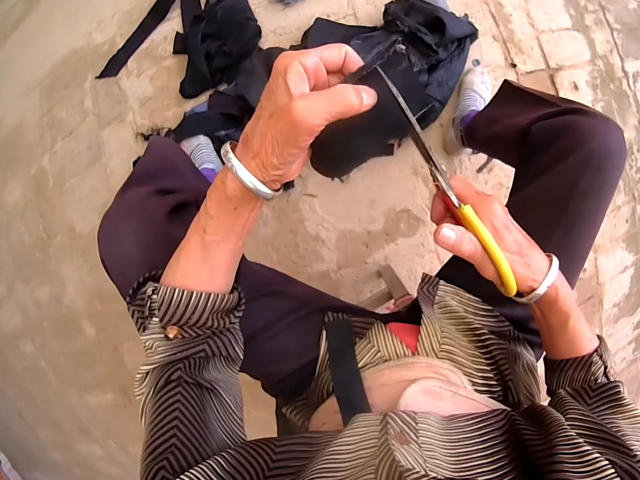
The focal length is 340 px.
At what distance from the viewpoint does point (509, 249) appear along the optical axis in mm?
246

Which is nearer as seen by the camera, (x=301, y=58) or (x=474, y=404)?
(x=301, y=58)

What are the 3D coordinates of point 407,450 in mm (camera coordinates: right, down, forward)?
(53, 153, 206)

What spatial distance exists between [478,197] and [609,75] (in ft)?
3.16

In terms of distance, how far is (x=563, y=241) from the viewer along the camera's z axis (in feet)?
1.13

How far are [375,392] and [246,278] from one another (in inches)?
7.84

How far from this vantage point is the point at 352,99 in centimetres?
19.6

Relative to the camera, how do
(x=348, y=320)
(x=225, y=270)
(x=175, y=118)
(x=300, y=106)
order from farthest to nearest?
(x=175, y=118)
(x=348, y=320)
(x=225, y=270)
(x=300, y=106)

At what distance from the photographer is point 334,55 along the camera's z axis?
8.50 inches

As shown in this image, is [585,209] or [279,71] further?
[585,209]

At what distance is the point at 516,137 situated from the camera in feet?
1.33

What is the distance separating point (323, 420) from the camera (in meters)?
0.37

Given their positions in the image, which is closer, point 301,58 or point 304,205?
point 301,58

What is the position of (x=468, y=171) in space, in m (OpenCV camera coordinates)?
(0.354, -0.164, 0.751)

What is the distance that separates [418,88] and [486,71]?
646 mm

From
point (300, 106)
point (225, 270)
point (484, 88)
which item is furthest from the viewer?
point (484, 88)

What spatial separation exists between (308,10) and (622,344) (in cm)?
156.1

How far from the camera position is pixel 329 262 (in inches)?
31.70

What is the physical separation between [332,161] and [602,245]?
870 millimetres

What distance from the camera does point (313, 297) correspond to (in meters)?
0.42

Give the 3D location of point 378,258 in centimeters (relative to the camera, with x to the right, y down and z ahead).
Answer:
(13.7, 4.4, 79.8)

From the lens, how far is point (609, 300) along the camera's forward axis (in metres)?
0.83

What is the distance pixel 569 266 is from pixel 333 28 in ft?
2.17
